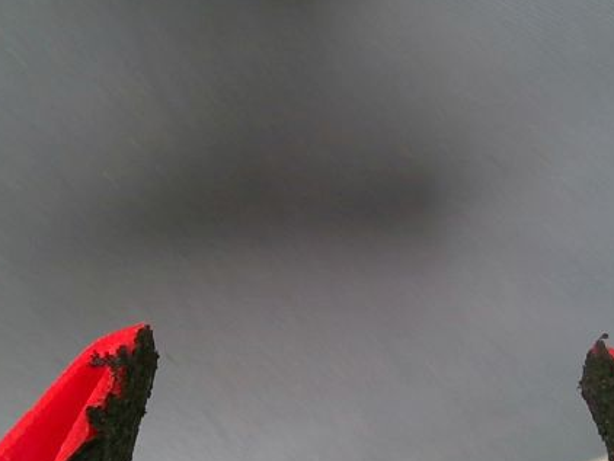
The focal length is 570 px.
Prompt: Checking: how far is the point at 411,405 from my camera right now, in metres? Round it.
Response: 0.22 metres

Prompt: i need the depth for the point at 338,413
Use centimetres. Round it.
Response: 22 centimetres

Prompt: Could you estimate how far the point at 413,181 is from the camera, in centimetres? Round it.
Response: 17 centimetres

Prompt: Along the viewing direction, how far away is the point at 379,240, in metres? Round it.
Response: 0.18 metres

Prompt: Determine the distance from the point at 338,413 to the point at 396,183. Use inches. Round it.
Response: 4 inches

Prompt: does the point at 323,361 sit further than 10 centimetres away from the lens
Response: Yes

